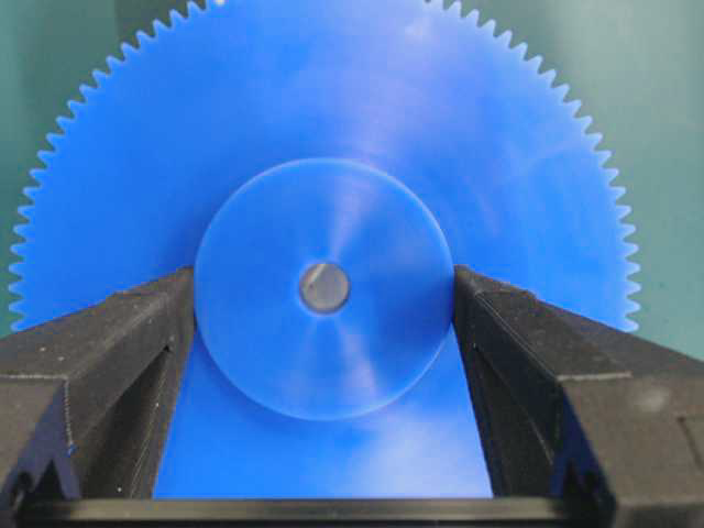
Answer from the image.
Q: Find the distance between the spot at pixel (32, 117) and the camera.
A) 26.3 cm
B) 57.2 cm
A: A) 26.3 cm
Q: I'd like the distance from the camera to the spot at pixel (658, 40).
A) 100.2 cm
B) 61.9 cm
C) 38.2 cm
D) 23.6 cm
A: D) 23.6 cm
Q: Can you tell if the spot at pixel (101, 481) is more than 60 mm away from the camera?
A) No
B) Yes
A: B) Yes
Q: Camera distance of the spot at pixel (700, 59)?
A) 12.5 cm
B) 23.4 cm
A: B) 23.4 cm
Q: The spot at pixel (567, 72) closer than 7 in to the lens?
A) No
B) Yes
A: A) No
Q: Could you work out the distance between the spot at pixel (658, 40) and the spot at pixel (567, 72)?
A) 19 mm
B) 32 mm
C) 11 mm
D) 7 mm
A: B) 32 mm
